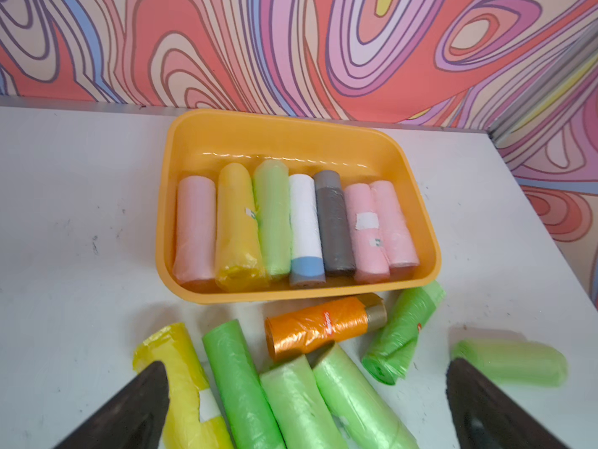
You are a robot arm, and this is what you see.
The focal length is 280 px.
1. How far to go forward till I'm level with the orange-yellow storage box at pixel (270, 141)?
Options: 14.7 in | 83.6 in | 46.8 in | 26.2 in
14.7 in
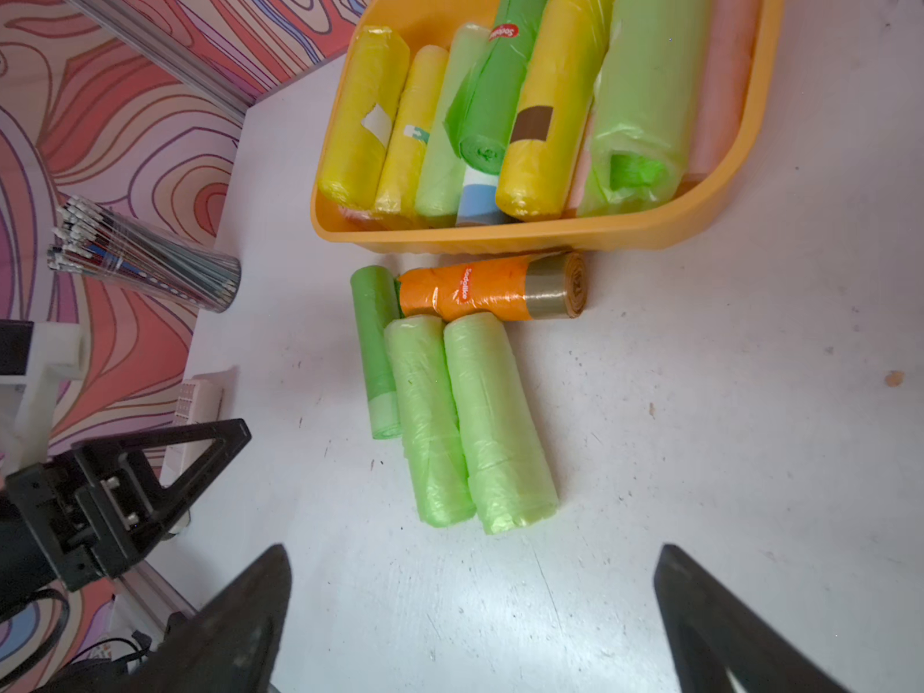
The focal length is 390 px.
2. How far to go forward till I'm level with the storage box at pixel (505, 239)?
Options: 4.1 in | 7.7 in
7.7 in
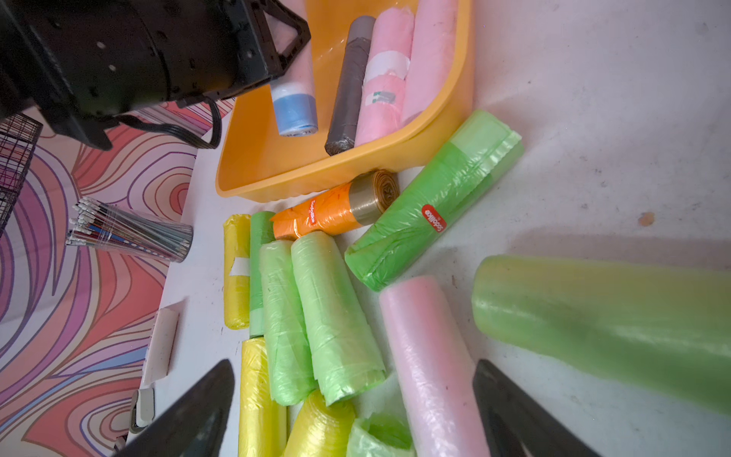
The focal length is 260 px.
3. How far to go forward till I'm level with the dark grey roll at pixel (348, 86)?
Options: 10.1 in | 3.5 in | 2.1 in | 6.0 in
10.1 in
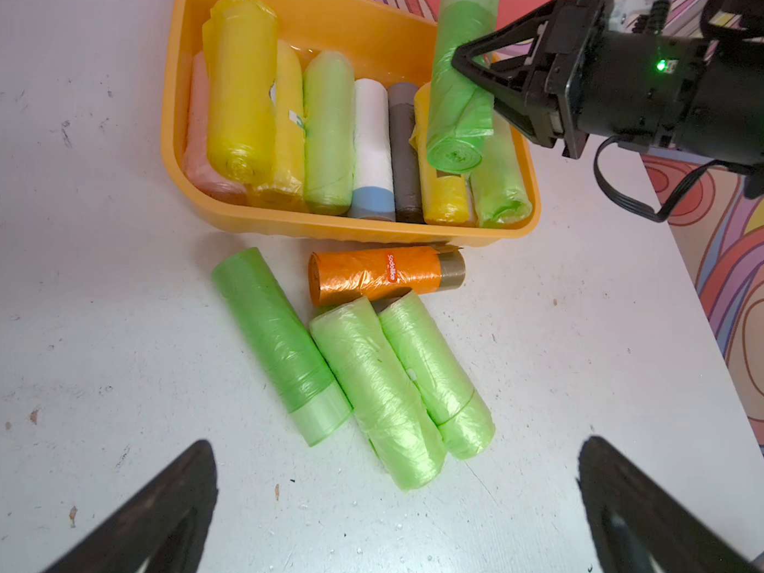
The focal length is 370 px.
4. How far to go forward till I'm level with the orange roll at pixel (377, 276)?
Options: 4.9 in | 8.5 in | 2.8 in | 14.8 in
8.5 in
